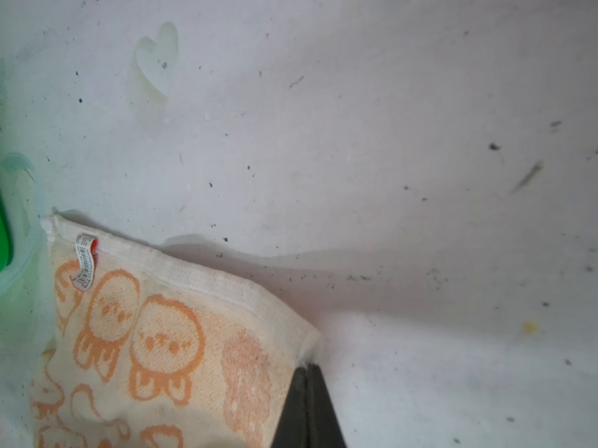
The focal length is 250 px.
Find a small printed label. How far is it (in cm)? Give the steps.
Pixel: (86, 243)
Endpoints: (81, 291), (86, 235)
Size in pixels = √((86 - 81)² + (291 - 235)²) = 56 px
Actual size ≈ 4.3 cm
Depth = focal length × actual size / size in pixels = 250 × 4.3 / 56 = 19.2 cm
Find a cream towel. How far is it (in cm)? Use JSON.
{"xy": [175, 352], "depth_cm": 15.4}
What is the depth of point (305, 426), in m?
0.066
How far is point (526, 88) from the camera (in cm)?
8.2
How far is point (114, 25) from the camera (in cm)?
14.8
